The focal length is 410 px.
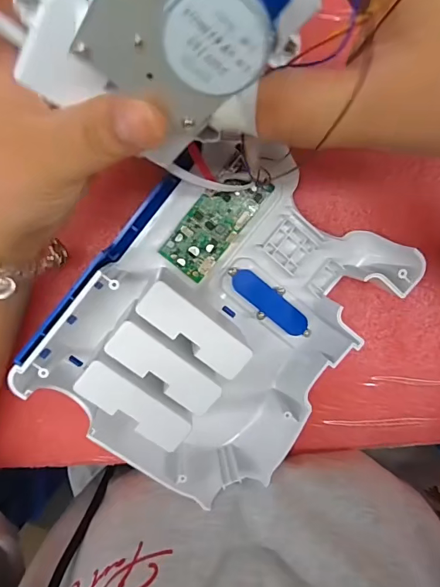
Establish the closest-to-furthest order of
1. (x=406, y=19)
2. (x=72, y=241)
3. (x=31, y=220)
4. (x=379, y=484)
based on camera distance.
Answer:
(x=406, y=19) → (x=31, y=220) → (x=379, y=484) → (x=72, y=241)

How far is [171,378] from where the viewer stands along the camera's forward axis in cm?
19.7

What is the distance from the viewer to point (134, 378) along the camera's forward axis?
0.194 metres

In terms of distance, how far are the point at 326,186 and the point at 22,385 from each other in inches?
7.91

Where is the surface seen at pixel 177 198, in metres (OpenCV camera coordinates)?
(-0.024, -0.054, 0.239)

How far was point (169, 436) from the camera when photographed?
0.201m

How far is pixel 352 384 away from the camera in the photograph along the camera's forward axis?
0.848 feet

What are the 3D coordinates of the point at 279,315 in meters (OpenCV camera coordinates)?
(0.035, 0.013, 0.239)

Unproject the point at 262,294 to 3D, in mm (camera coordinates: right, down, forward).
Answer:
(24, 1, 237)

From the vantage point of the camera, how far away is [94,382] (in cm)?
19.2

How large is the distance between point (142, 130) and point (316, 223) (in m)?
0.145

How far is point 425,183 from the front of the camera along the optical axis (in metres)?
0.243

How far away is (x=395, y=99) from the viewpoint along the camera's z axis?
0.389 feet

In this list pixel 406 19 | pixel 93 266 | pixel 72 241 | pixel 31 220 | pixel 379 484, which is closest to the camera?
pixel 406 19

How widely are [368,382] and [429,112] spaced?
0.585 feet

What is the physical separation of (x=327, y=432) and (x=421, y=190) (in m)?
0.159

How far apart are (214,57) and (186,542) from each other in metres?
0.218

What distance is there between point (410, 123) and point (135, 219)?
14.7cm

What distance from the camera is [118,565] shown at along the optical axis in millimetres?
199

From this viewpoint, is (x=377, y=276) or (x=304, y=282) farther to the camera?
(x=304, y=282)

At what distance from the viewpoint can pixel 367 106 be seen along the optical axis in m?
0.120

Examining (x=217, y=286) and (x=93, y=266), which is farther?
(x=217, y=286)

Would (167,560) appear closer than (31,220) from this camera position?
No
